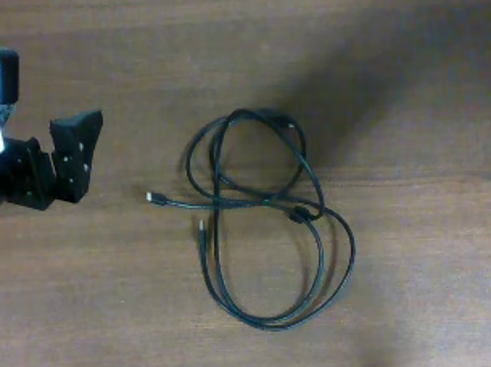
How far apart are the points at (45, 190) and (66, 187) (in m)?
0.019
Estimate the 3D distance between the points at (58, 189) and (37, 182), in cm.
2.9
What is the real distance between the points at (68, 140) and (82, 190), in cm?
4.7
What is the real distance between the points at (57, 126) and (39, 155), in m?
0.026
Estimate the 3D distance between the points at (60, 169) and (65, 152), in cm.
1.6
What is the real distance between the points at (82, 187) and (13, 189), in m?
0.055
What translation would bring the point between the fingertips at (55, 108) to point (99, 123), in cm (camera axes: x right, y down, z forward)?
4.2, 1.6, -2.7
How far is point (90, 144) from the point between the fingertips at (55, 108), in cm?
6.3
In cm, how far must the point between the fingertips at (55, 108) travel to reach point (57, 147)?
9.1
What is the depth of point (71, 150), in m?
0.575
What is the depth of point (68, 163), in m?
0.576
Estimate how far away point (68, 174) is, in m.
0.584
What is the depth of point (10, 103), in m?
0.677
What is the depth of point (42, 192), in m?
0.580
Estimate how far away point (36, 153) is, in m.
0.563
